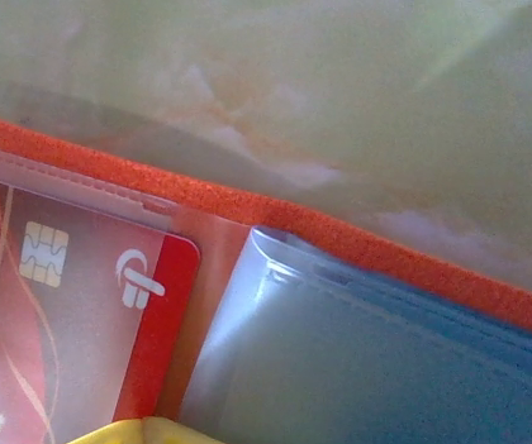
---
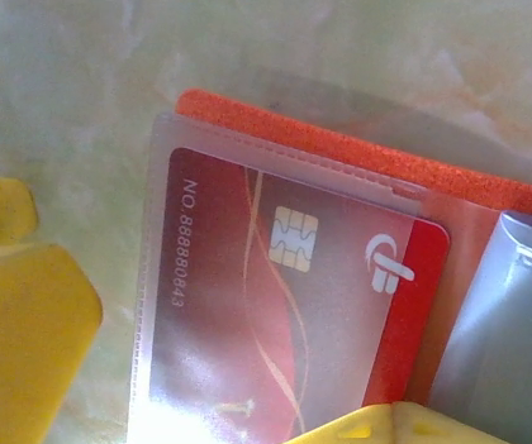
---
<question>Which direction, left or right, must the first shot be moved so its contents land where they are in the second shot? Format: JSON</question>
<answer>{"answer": "right"}</answer>
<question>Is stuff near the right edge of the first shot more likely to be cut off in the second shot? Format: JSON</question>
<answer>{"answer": "yes"}</answer>
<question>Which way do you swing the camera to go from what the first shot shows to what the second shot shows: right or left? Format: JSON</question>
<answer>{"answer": "left"}</answer>
